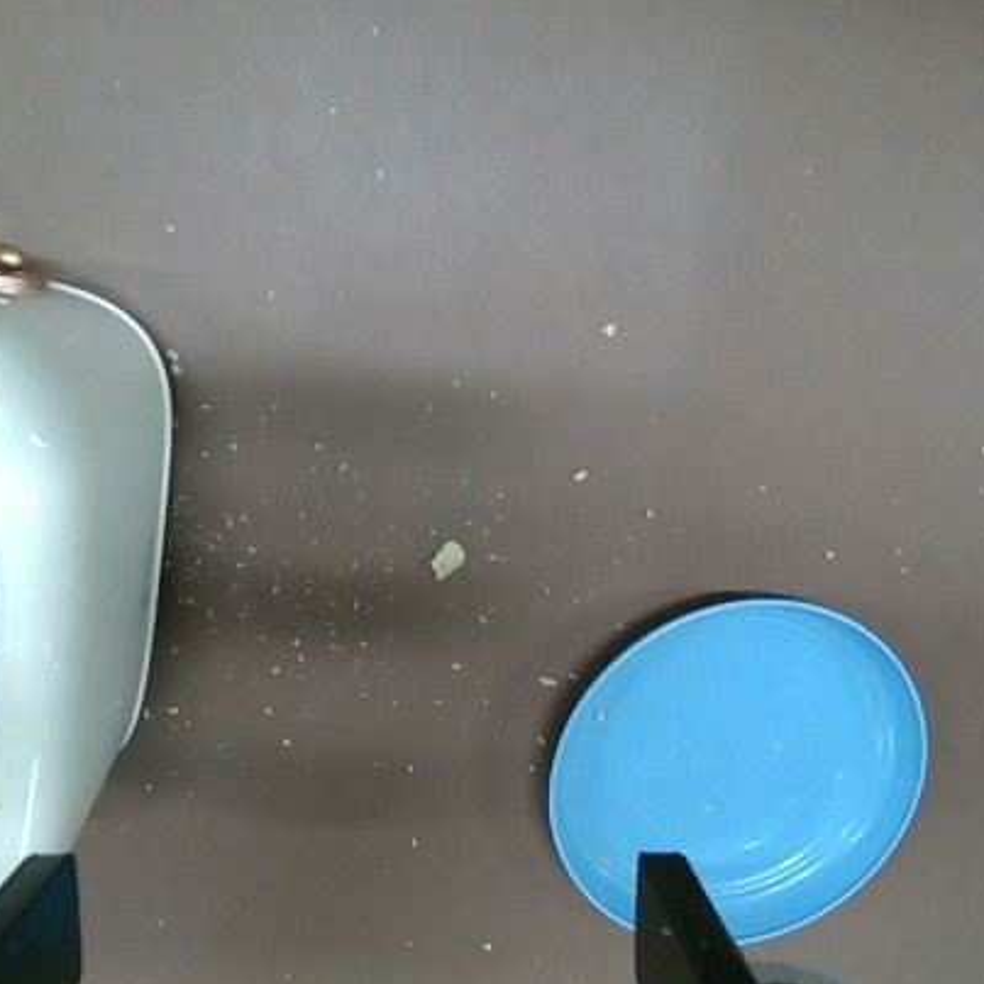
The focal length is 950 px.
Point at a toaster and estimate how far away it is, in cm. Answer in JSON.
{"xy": [20, 506], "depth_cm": 27.4}
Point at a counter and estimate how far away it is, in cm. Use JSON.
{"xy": [609, 164], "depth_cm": 41.7}
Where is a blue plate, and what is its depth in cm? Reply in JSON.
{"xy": [743, 763], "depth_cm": 49.6}
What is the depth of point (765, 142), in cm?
42.0
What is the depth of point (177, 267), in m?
0.412
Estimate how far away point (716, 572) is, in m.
0.472
